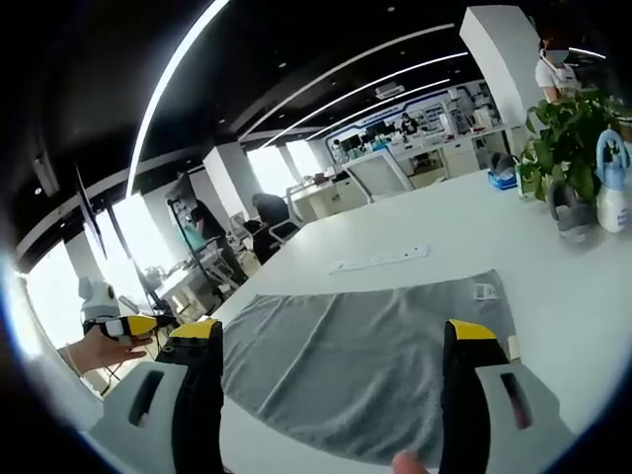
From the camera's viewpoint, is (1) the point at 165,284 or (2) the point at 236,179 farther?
(2) the point at 236,179

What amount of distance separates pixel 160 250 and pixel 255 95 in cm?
344.1

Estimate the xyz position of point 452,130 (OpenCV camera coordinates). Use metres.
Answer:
(2.024, -1.609, 2.648)

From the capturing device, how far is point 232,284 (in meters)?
2.254

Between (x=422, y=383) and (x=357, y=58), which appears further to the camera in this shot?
(x=357, y=58)

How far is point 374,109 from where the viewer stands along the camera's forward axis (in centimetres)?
598.0

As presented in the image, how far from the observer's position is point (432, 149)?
2232mm

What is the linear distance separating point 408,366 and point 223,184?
501.6 cm

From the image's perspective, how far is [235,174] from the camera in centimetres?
437.7

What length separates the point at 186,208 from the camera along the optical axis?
1710 millimetres

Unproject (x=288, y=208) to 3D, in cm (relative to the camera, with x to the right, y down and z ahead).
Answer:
(-47.4, -26.6, 253.5)

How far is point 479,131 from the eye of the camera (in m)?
1.939

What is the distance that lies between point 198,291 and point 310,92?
472.3 cm

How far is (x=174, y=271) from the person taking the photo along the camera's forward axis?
8.988ft

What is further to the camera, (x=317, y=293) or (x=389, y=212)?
(x=389, y=212)

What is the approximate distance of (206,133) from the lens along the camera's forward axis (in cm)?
364.3

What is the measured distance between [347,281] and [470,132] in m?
2.910
